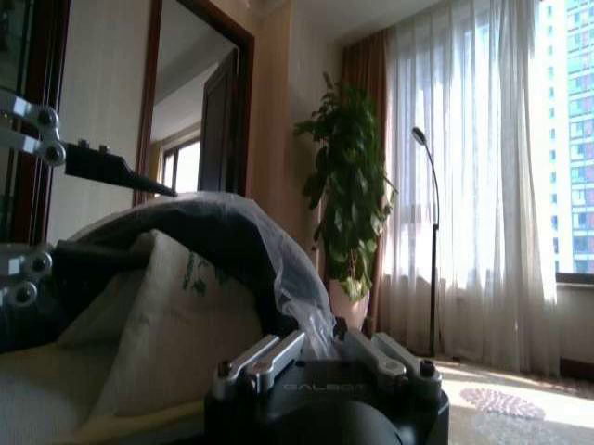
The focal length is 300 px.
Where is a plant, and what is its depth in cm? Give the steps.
Location: (349, 173)
Endpoints: (304, 195), (386, 176)
Size in pixels = sqrt((386 - 304)^2 + (195 - 176)^2) = 84 px
True size: about 65.1 cm
Distance = focal length * true size / size in pixels = 300 * 65.1 / 84 = 232.5 cm
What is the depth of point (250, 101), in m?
2.730
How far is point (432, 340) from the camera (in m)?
2.421
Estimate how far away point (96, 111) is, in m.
1.821
